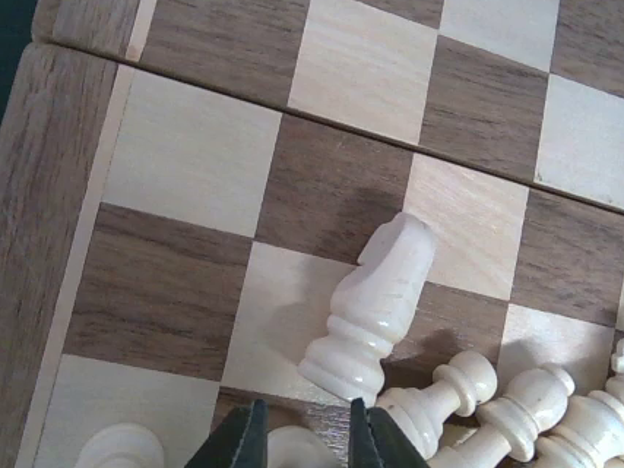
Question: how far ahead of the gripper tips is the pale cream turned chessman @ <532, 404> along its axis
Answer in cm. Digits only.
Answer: 2.2

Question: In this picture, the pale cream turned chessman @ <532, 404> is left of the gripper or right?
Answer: right

